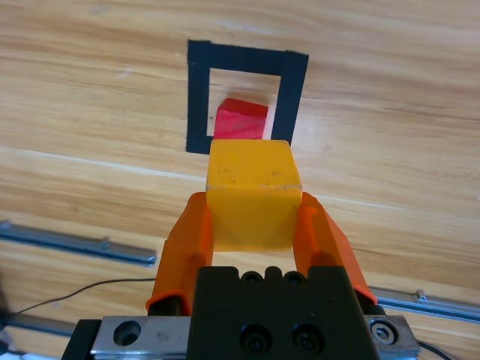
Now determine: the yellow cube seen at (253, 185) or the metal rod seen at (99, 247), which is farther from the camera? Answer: The metal rod is the more distant one.
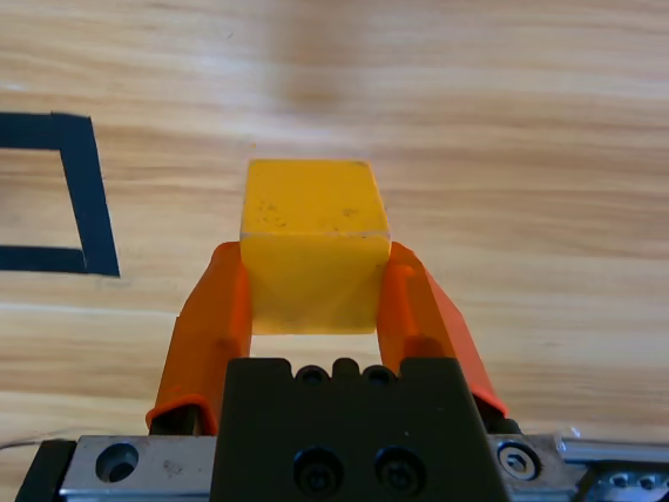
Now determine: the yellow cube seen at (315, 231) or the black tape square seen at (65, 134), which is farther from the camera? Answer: The black tape square is the more distant one.
